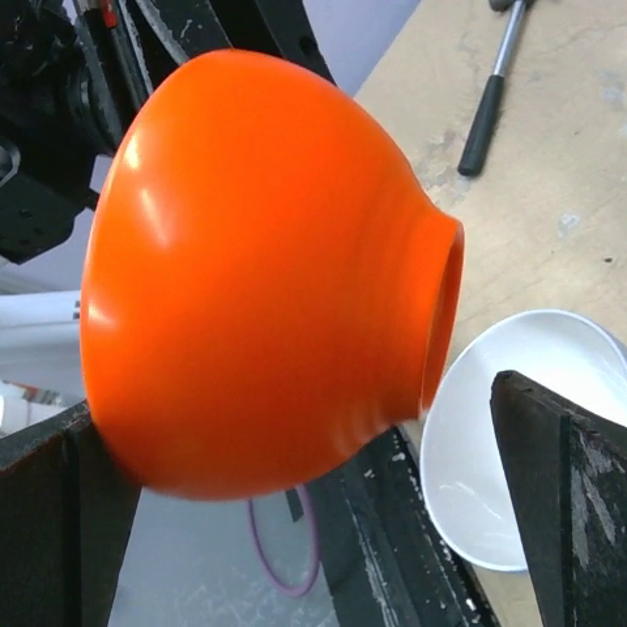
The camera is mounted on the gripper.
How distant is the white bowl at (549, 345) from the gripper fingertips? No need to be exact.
17 cm
